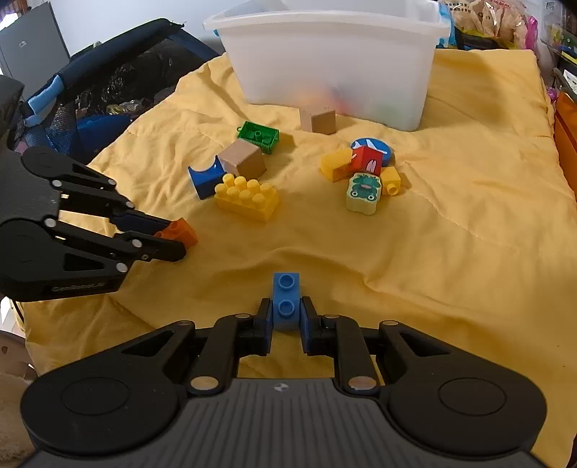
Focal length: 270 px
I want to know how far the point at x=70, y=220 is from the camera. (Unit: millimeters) 234 mm
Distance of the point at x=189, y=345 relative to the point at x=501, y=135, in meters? 0.371 m
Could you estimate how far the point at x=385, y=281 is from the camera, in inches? 6.3 in
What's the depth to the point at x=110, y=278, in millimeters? 123 mm
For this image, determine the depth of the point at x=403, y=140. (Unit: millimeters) 245 mm
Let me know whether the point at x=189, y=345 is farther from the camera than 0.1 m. nope
